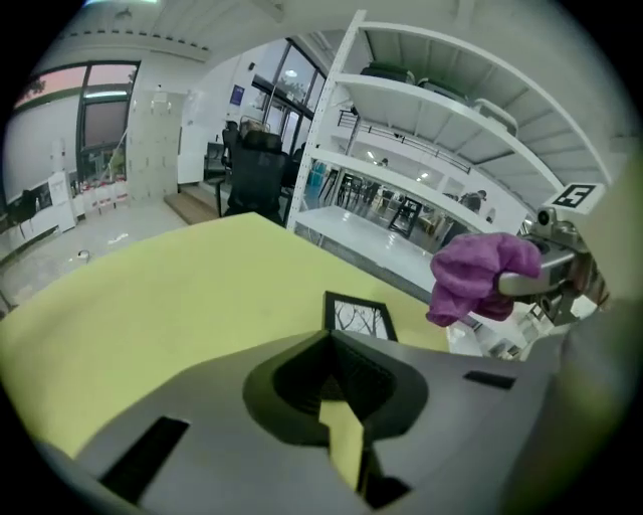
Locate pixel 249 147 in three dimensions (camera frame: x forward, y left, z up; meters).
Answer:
(1.085, 0.651, 0.959)

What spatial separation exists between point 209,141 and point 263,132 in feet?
7.967

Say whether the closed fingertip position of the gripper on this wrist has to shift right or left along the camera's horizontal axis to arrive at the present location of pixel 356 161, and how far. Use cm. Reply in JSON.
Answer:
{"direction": "right", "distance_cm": 14.3}

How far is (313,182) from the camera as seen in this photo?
17.481 feet

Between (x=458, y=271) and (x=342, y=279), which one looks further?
(x=342, y=279)

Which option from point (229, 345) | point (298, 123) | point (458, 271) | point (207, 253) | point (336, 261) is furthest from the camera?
point (298, 123)

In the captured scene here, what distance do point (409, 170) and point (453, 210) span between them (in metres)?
5.876

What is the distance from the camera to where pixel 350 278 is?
321mm

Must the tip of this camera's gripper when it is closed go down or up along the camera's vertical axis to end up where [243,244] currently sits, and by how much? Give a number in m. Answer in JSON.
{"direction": "up", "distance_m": 0.078}

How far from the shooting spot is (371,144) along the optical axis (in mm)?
4912

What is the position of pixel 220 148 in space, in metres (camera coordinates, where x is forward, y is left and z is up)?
(2.356, 2.112, 2.214)

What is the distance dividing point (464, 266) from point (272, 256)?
0.304 metres

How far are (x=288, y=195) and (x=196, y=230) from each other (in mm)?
2169

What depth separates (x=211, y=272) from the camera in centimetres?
21.6

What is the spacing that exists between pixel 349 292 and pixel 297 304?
0.347 ft

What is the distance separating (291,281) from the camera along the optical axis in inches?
10.35

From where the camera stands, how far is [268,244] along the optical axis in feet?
1.083

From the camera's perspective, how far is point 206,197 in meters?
2.045

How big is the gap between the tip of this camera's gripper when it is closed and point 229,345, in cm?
13.0

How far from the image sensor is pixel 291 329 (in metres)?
0.187

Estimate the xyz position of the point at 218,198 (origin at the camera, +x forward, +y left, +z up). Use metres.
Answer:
(0.978, 0.800, 0.440)

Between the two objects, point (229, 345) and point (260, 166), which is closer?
point (229, 345)

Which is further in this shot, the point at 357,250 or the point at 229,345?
the point at 357,250

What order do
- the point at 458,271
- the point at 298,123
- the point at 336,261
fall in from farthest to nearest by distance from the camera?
the point at 298,123, the point at 336,261, the point at 458,271

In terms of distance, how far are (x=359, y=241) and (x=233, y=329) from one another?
77.9 centimetres

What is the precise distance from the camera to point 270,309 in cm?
20.2

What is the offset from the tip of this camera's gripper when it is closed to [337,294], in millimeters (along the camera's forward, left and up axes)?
(132, -13, -8)
